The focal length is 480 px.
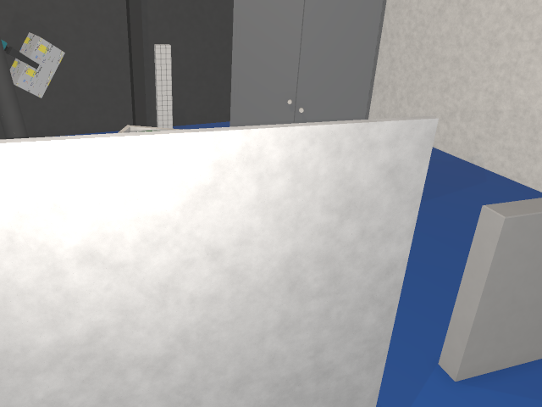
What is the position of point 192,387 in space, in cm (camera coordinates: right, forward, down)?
(-17.8, 108.3, 41.6)

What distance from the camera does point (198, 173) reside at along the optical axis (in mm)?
869

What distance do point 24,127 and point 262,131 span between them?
58.9 cm

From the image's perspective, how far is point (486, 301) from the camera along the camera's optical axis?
6.003 feet

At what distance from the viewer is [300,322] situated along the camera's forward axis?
3.682 feet

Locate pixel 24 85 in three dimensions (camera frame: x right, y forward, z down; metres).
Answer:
(-0.759, 1.446, -0.364)

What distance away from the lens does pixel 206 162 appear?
86.5 centimetres

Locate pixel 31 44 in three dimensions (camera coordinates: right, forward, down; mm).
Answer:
(-732, 1434, -485)

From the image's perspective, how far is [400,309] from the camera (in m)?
2.395

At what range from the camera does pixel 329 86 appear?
9.085 ft

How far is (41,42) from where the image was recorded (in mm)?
1435

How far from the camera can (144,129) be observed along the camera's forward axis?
4.563 feet

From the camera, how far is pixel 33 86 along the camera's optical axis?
1470 millimetres

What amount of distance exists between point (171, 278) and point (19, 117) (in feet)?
1.712
